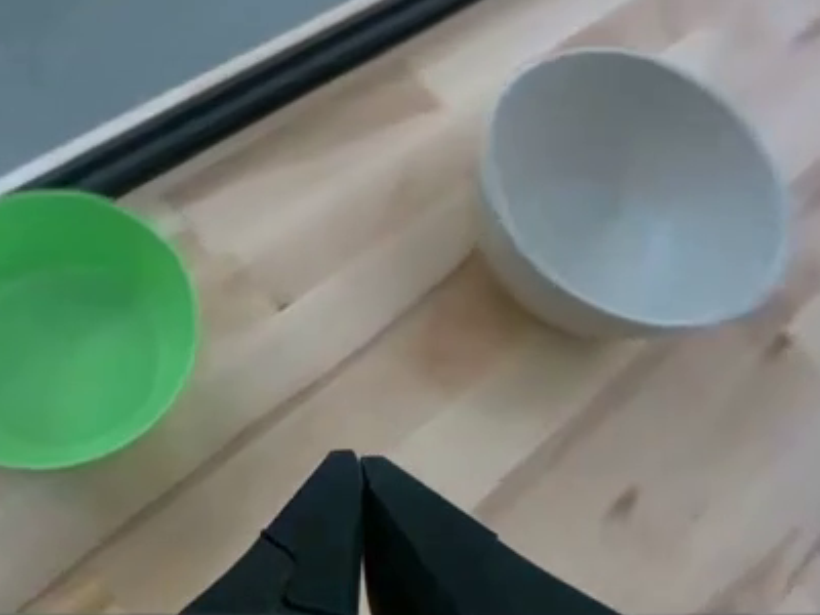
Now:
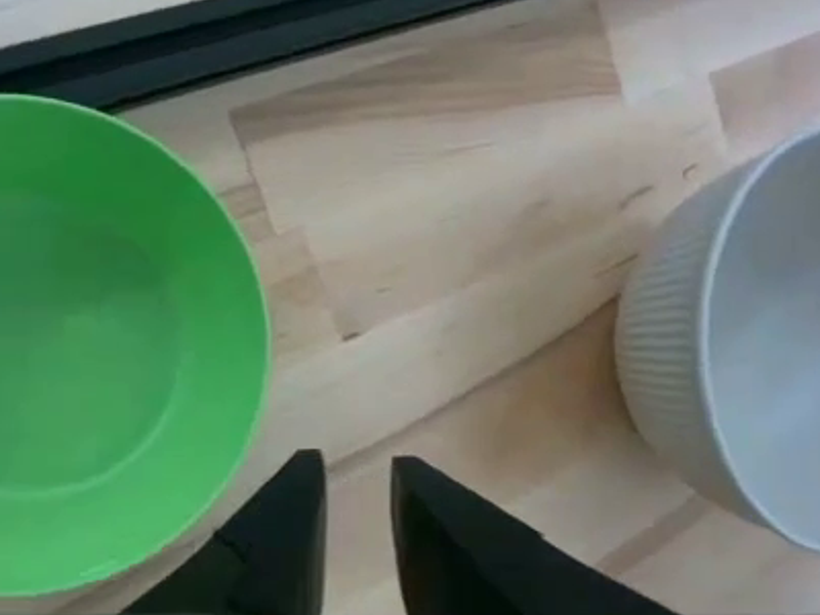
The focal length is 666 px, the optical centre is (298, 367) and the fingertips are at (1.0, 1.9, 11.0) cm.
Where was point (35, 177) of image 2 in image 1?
[52, 253]
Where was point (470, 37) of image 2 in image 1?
[319, 104]
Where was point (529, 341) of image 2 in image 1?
[428, 278]
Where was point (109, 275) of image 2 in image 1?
[105, 305]
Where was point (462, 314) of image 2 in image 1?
[366, 270]
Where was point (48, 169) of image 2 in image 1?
[57, 244]
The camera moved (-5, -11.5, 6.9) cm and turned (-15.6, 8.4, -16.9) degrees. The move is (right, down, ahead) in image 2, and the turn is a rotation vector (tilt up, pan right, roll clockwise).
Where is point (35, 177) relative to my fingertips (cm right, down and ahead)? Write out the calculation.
In image 1: (52, 253)
Lens distortion: small
Corrected for the turn = (52, 253) rotated by (15.6, -8.4, 16.9) degrees = (-18, -60)
Shift in y = -60 - 177 = -237 px
Pixels from centre = -60 - 367 = -427 px
Depth = (focal length * move down - pixels from centre * move ahead) / shift = (666 * (-11.5) - (-427) * 6.9) / (-237) = (-7659 - (-2946.3)) / (-237) = -4712.7 / (-237) = 19.9 cm
Right of the camera = (x - centre x) * depth / focal length = (35 - 298) * 19.9 / 666 = -7.9 cm
Down from the camera = (y - centre y) * depth / focal length = (177 - 367) * 19.9 / 666 = -5.7 cm
Offset = (right, down, depth) - fingertips = (-7.9, -5.7, 19.9) - (1.0, 1.9, 11.0) = (-8.9, -7.6, 8.9) cm
Would the fingertips close on that exact spot? no
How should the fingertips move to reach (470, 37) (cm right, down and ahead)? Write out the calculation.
In image 1: (319, 104)
Lens distortion: small
Corrected for the turn = (319, 104) rotated by (15.6, -8.4, 16.9) degrees = (335, -127)
Shift in y = -127 - 37 = -164 px
Pixels from centre = -127 - 367 = -494 px
Depth = (focal length * move down - pixels from centre * move ahead) / shift = (666 * (-11.5) - (-494) * 6.9) / (-164) = (-7659 - (-3408.6)) / (-164) = -4250.4 / (-164) = 25.9 cm
Right of the camera = (x - centre x) * depth / focal length = (470 - 298) * 25.9 / 666 = 6.7 cm
Down from the camera = (y - centre y) * depth / focal length = (37 - 367) * 25.9 / 666 = -12.8 cm
Offset = (right, down, depth) - fingertips = (6.7, -12.8, 25.9) - (1.0, 1.9, 11.0) = (5.7, -14.7, 14.9) cm
Would the fingertips close on that exact spot? no
